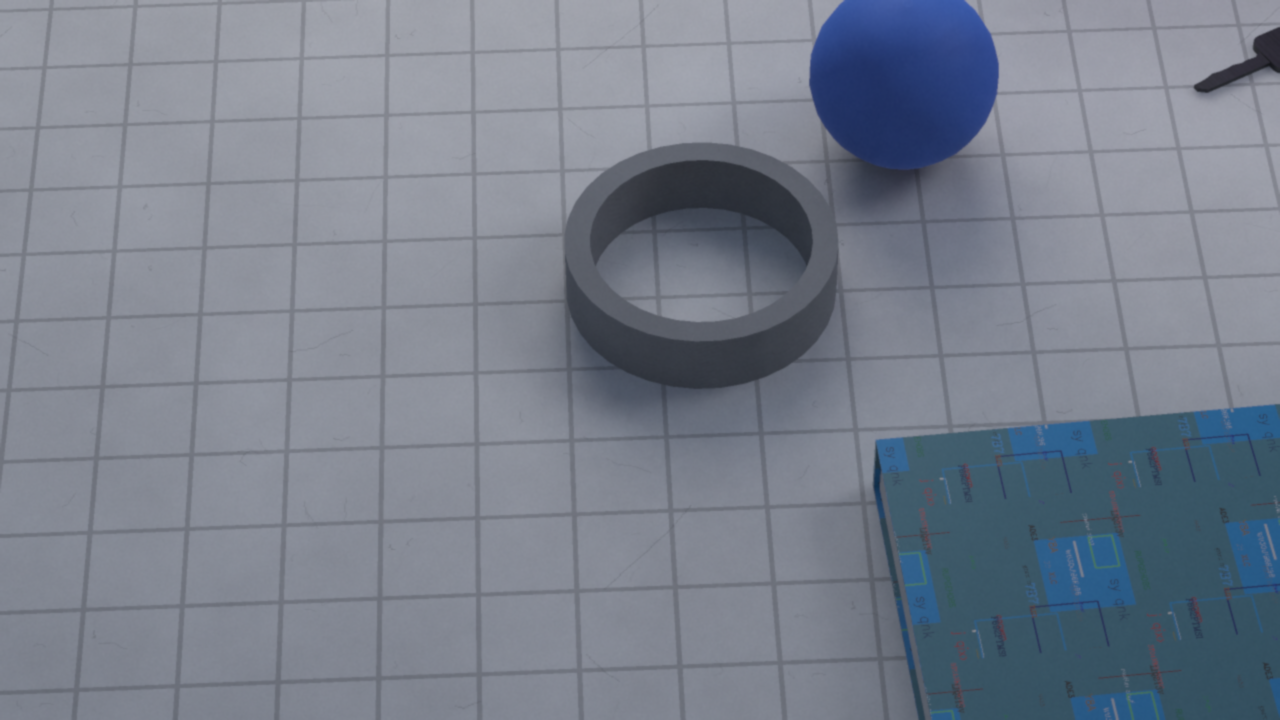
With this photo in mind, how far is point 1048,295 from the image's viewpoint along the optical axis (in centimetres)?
117.4

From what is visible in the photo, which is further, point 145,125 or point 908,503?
point 145,125

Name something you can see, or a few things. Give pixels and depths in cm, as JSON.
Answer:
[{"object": "ball", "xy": [904, 79], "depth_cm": 116.7}]

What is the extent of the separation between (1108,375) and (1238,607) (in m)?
0.122

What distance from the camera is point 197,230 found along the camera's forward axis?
47.22 inches

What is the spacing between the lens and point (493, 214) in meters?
1.203

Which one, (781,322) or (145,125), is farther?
(145,125)

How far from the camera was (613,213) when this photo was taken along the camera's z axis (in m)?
1.184

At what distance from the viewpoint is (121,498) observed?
44.06 inches

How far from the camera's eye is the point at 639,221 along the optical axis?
1.199 m

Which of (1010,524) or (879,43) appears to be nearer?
(1010,524)

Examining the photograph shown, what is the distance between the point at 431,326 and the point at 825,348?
0.443 ft

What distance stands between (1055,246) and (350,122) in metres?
0.258

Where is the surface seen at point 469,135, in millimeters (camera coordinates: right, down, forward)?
(-61, -81, 1229)

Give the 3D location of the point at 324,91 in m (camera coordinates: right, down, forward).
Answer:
(-0.115, -0.098, 1.245)

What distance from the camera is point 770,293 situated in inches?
46.31

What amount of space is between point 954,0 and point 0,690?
401mm

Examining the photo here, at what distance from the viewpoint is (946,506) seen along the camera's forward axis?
42.59 inches
